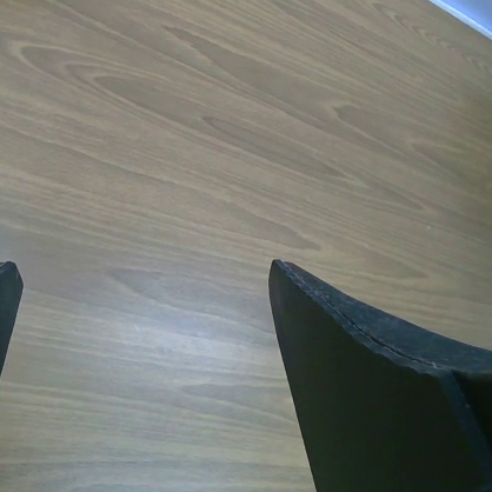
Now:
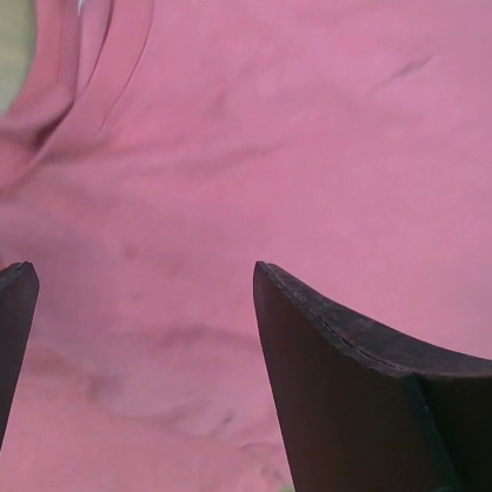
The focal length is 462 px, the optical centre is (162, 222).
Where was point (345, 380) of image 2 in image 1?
on the gripper
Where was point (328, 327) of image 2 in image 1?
on the gripper
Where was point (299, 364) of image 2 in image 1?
on the gripper
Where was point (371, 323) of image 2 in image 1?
on the gripper
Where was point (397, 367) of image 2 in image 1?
on the gripper
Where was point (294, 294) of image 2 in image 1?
on the gripper
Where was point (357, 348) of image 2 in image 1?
on the gripper
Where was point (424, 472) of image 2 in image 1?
on the gripper
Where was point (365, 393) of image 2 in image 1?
on the gripper
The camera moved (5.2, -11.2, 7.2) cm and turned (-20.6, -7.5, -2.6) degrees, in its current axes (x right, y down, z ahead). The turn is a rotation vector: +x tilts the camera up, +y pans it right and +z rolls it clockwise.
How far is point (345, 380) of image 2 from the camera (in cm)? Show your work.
In image 1: it moves with the camera, so can't triangulate
Depth ≈ 7.8 cm
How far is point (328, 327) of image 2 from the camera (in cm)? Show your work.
In image 1: it moves with the camera, so can't triangulate
Depth ≈ 9.0 cm
